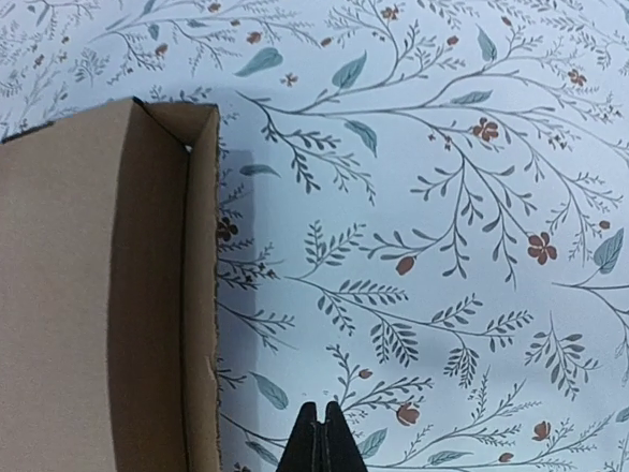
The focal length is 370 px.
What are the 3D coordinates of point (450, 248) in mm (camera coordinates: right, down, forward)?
(72, 7, 185)

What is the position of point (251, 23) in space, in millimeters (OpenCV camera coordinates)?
(-46, -154, 233)

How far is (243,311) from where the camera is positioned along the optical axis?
19.6cm

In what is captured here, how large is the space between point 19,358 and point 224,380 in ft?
0.388

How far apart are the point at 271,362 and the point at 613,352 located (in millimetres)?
201

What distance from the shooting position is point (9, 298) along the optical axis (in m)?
0.153

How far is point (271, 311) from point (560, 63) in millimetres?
249

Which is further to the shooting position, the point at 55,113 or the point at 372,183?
the point at 55,113

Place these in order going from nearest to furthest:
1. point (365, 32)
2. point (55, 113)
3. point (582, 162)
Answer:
point (582, 162)
point (365, 32)
point (55, 113)

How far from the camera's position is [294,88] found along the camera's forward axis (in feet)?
0.709

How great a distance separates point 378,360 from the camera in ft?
0.593

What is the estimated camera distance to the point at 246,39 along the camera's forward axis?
230 millimetres

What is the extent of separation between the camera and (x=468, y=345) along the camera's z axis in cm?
17.5

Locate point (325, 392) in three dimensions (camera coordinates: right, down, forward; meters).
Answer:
(0.006, 0.082, 0.181)

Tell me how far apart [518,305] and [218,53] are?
25.1 cm

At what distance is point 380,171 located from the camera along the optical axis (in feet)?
0.650

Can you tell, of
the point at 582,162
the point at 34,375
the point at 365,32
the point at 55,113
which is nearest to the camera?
the point at 34,375

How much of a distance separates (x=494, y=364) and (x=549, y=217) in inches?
3.45

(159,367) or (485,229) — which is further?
(485,229)

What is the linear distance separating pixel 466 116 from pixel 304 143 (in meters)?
0.098

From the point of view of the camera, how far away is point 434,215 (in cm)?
18.9

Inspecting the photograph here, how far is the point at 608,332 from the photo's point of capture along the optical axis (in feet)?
0.527
